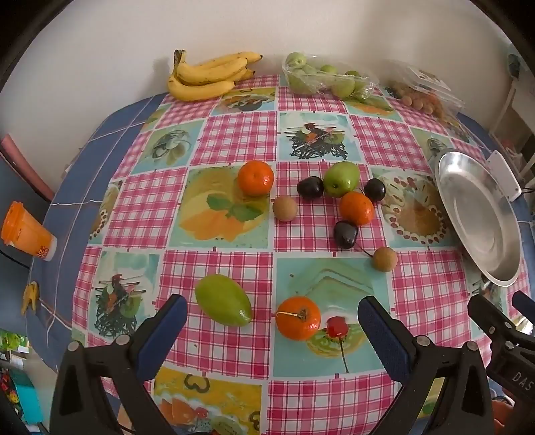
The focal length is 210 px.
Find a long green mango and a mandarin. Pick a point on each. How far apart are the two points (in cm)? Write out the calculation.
Long green mango: at (223, 305), depth ≈ 15.7 cm
Mandarin: at (298, 317), depth ≈ 14.9 cm
Offset across the image ≈ 6.0 cm
Depth offset = 15.7 − 14.9 = 0.8 cm
Straight-line distance = √(offset across the image² + depth offset²) = √(6.0² + 0.8²) = 6.1 cm
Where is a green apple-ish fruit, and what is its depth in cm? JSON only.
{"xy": [342, 178], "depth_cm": 20.0}
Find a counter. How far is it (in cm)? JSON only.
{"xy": [234, 141], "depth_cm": 28.5}
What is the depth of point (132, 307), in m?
0.187
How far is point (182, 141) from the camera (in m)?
0.298
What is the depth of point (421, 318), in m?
0.162
